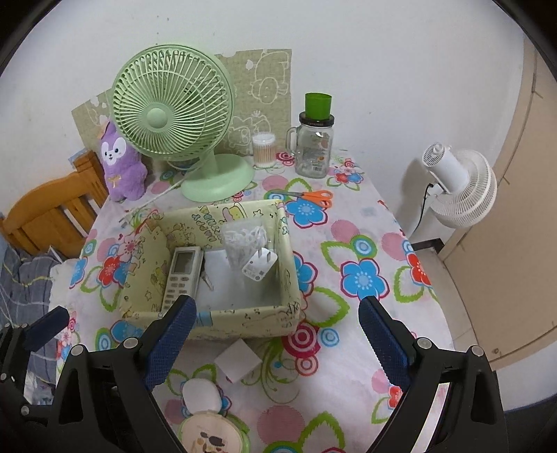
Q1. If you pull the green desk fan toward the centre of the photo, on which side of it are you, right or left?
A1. Right

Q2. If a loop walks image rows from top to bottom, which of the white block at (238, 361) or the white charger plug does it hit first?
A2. The white charger plug

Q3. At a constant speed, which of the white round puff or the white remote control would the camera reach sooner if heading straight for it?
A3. The white round puff

